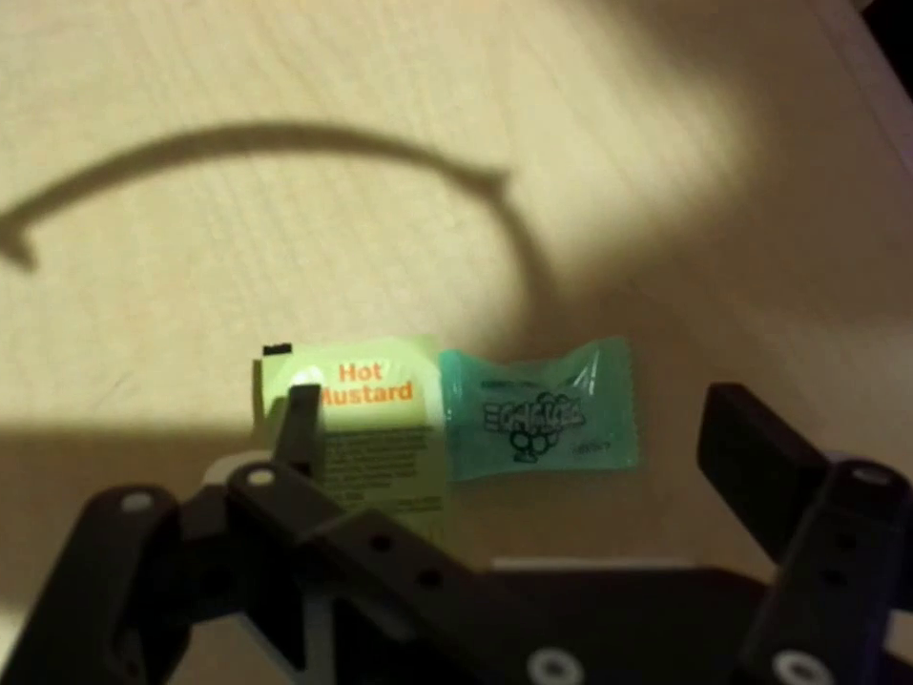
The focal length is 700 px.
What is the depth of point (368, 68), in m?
0.227
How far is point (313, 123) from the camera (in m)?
0.221
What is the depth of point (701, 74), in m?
0.231
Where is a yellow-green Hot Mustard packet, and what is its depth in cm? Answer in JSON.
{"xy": [379, 455], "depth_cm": 17.8}
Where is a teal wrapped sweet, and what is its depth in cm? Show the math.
Position in the image: (545, 417)
Edges: (535, 362), (544, 470)
Size in pixels = sqrt((544 - 535)^2 + (470 - 362)^2) = 108 px
Actual size: about 3.0 cm
Depth = focal length * actual size / size in pixels = 700 * 3.0 / 108 = 19.4 cm
